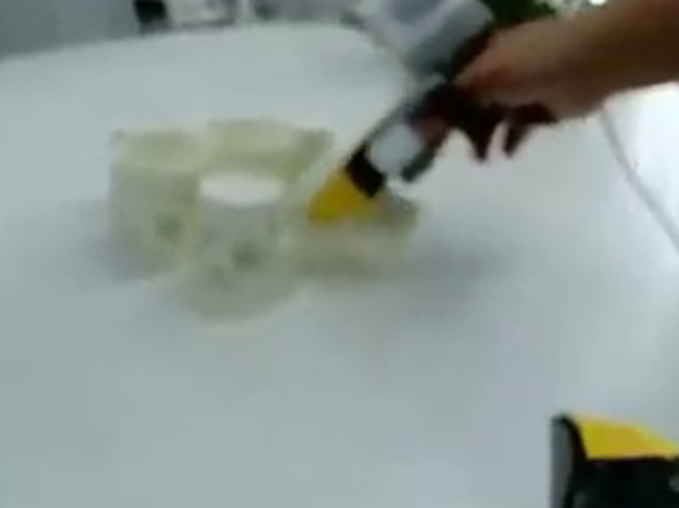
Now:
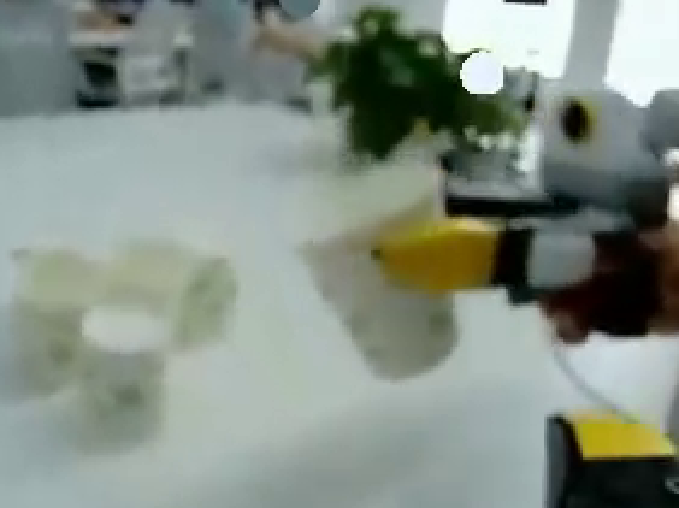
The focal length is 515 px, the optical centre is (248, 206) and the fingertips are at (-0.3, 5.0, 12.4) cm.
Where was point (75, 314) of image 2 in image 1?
[184, 180]
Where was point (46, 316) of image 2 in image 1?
[151, 189]
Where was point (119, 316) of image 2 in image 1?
[230, 178]
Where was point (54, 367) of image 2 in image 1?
[162, 241]
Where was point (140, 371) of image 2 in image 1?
[260, 228]
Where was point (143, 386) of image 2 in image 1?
[261, 246]
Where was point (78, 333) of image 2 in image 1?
[191, 195]
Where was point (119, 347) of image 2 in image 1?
[238, 202]
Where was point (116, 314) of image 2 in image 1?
[226, 177]
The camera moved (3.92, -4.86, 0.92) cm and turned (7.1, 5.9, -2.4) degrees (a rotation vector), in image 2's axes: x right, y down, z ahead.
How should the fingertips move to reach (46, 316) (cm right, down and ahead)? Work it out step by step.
Same point in image 1: (151, 189)
Lens distortion: too large to triangulate
Estimated depth: about 31.9 cm
Right of the camera: about -13.4 cm
Down from the camera: about 7.3 cm
From the fingertips = (right, down, depth) - fingertips = (-13.4, 7.3, 31.9) - (-0.3, 5.0, 12.4) = (-13.1, 2.3, 19.5) cm
Between the fingers? no
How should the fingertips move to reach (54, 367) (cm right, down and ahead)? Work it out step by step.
Same point in image 1: (162, 241)
Lens distortion: too large to triangulate
Estimated depth: about 34.0 cm
Right of the camera: about -14.0 cm
Down from the camera: about 11.6 cm
From the fingertips = (right, down, depth) - fingertips = (-14.0, 11.6, 34.0) - (-0.3, 5.0, 12.4) = (-13.7, 6.6, 21.6) cm
Between the fingers? no
